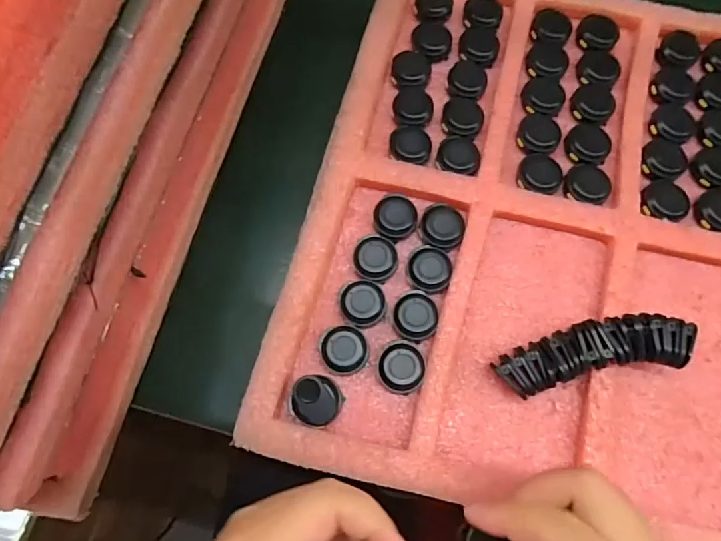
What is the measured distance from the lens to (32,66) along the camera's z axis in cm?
17.1

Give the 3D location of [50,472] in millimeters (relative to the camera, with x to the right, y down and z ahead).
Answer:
(-166, 108, 272)

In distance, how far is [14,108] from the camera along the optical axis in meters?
0.17

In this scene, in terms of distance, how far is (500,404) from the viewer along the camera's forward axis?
300 mm

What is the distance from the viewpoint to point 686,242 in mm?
312

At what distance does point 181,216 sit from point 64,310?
0.12 metres

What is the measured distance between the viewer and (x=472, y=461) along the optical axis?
289mm

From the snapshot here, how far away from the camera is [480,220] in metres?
0.32

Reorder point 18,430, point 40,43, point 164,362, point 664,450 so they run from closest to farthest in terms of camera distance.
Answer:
point 40,43
point 18,430
point 664,450
point 164,362

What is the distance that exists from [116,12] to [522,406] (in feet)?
0.96

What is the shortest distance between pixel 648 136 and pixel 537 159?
8.3 cm

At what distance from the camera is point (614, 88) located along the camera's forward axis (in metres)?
0.35

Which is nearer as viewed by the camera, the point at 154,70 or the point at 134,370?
the point at 154,70

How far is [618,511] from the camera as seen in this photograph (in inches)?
7.98

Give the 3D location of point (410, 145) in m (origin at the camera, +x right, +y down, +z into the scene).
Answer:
(0.035, -0.086, 0.335)

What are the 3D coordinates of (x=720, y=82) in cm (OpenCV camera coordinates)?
(26.7, -13.9, 35.3)

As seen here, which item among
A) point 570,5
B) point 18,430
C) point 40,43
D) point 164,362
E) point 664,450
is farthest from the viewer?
point 570,5

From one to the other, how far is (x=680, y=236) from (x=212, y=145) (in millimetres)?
317

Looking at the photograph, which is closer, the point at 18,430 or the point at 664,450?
the point at 18,430

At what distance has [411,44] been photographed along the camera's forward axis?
14.59 inches

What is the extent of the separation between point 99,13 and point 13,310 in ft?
0.40

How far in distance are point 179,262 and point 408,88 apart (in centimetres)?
20.2

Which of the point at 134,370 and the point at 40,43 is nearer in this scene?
the point at 40,43
